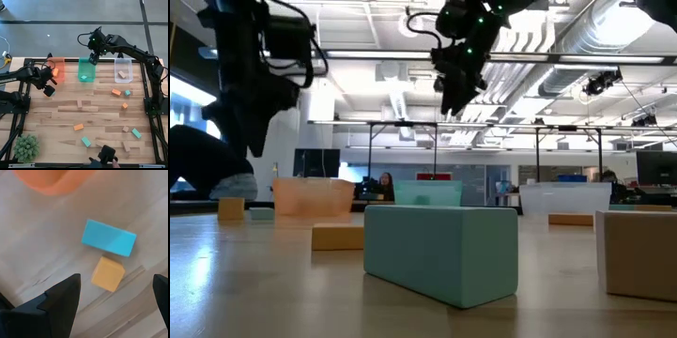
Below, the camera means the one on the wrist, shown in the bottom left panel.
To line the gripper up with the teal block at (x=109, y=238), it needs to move 0.007 metres to the left.
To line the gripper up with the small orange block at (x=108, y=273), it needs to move 0.007 metres to the left.
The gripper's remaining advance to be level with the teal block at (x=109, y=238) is 0.076 metres.
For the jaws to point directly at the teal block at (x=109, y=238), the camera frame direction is up.
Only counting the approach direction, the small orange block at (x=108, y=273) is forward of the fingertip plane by 0.061 metres.
